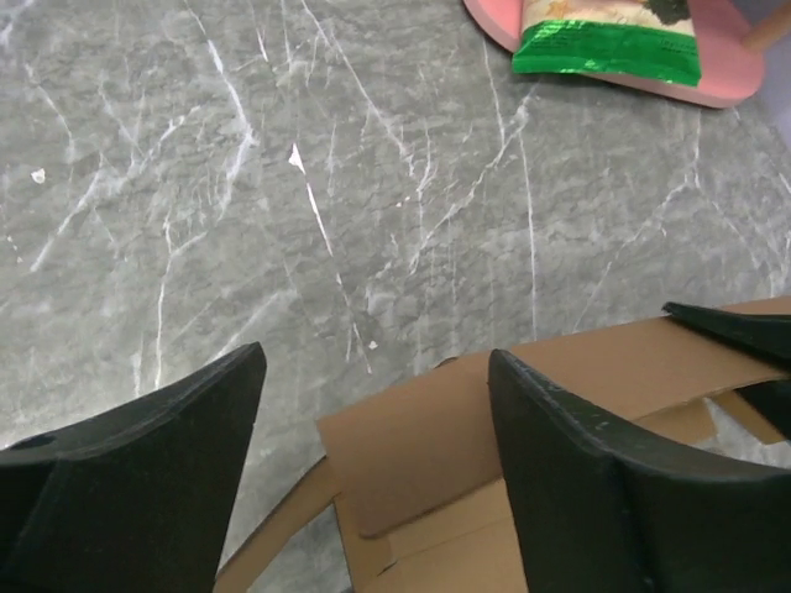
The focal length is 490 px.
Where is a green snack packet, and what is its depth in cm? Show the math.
Position in the image: (638, 37)
Opposite edges: (523, 30), (696, 43)
Size in the image = sqrt((696 - 523)^2 + (43 - 30)^2) = 173 px
Actual size: about 15.9 cm
Distance from the camera = focal length * actual size / size in the image = 490 * 15.9 / 173 = 45.0 cm
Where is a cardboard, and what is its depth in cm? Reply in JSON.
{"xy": [410, 478], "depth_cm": 12.9}
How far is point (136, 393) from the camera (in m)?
0.307
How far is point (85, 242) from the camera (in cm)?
32.3
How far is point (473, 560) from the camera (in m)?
0.334
